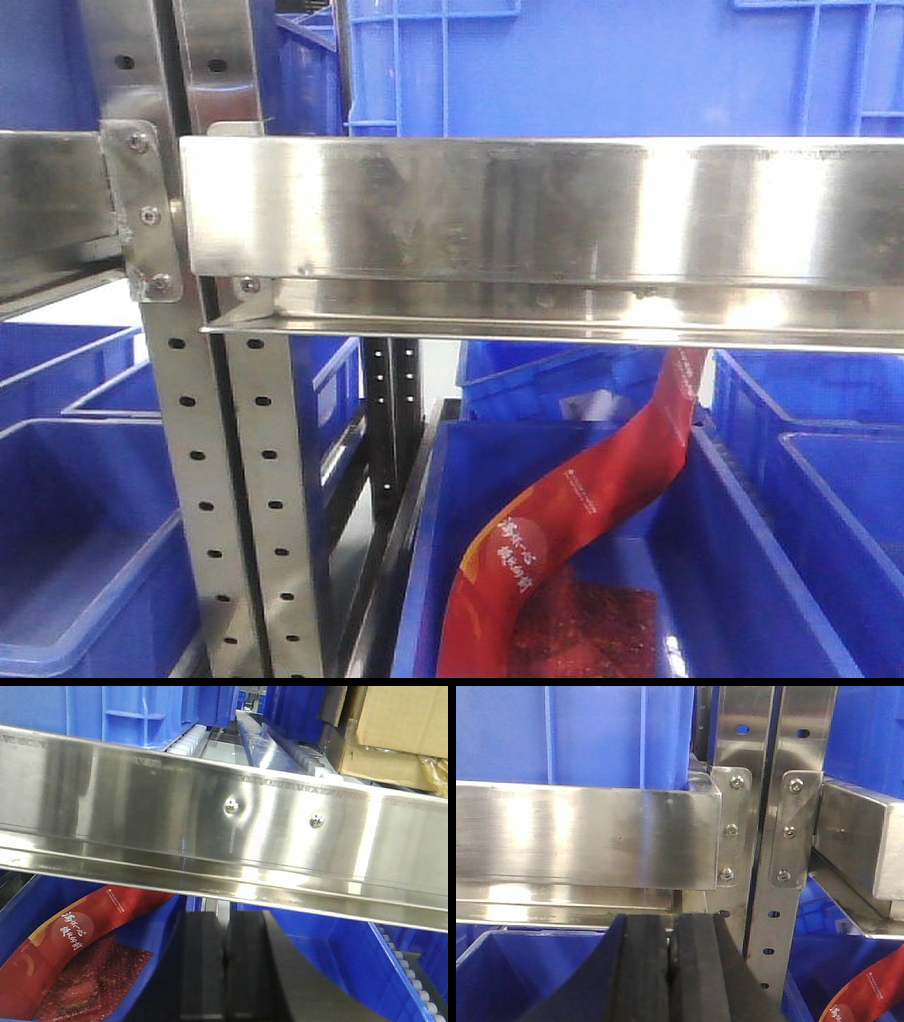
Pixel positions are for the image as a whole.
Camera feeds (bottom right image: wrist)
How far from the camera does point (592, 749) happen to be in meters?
0.28

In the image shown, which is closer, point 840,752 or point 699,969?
point 699,969

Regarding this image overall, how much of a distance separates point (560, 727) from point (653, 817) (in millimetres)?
86

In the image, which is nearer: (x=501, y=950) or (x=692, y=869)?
(x=692, y=869)

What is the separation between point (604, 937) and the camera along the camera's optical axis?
0.335ft

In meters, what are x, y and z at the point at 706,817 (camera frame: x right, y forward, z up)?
(0.017, 0.277, 0.024)

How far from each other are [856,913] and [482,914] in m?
0.28

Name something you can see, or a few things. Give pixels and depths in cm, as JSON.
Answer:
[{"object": "blue bin", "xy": [475, 978], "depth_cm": 81.8}, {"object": "steel shelf rail", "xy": [552, 836], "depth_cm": 27.4}]

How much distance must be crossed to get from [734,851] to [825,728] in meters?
0.14

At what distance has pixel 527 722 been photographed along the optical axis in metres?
0.27

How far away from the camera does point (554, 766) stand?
276 mm

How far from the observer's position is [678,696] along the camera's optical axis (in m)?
0.27

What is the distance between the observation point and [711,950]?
0.09 m

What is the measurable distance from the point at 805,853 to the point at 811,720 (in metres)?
0.13

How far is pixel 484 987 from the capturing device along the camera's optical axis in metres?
0.85

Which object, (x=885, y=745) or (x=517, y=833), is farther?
(x=885, y=745)

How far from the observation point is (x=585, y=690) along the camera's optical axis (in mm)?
265

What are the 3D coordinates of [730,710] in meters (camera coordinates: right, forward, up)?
(0.044, 0.361, 0.125)
